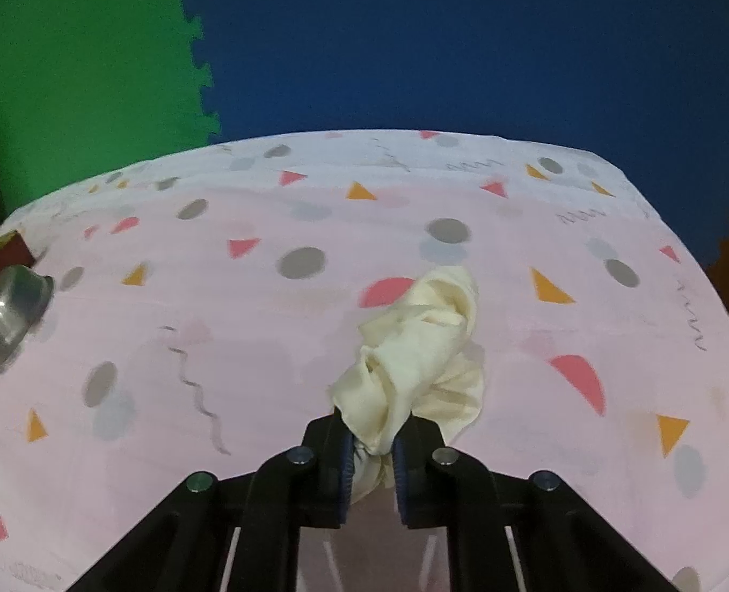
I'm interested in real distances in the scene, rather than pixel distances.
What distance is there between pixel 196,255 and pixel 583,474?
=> 0.272 meters
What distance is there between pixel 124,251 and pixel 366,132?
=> 0.295 meters
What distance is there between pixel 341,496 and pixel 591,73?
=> 0.487 meters
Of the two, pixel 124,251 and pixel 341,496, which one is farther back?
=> Pixel 124,251
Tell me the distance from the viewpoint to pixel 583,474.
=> 0.106 meters
